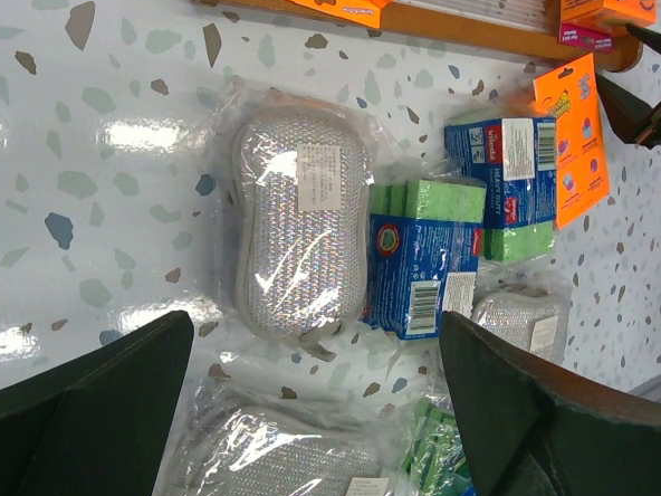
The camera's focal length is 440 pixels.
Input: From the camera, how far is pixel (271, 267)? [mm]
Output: 262 mm.
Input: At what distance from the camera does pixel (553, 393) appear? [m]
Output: 0.077 m.
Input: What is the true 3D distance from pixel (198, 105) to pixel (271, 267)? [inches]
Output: 4.6 in.
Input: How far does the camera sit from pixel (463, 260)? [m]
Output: 0.333 m.
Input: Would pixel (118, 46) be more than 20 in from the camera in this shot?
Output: No.
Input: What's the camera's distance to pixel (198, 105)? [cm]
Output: 28.2 cm.
